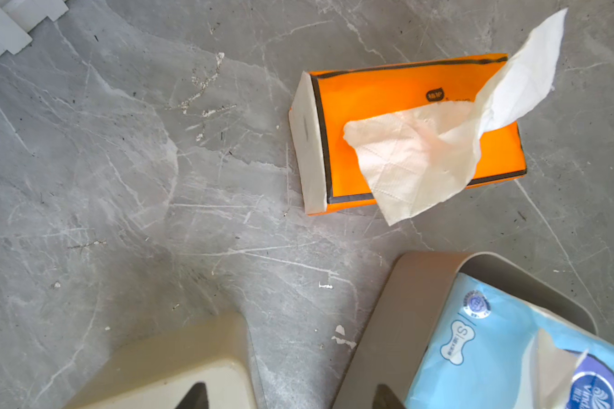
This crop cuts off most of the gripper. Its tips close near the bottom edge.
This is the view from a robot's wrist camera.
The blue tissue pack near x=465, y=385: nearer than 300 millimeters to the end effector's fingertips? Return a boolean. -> True
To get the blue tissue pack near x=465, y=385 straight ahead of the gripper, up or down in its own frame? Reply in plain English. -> In the end effector's frame, pointing straight at the blue tissue pack near x=465, y=385 requires the gripper to move down.
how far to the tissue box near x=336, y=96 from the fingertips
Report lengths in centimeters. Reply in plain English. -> Straight-line range from the fingertips to the tissue box near x=336, y=96: 16.8 centimeters.
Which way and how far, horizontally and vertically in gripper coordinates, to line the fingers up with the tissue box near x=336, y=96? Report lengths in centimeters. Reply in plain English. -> The in-plane displacement from the gripper axis to the tissue box near x=336, y=96 amounts to 3.3 centimeters right and 7.0 centimeters up.
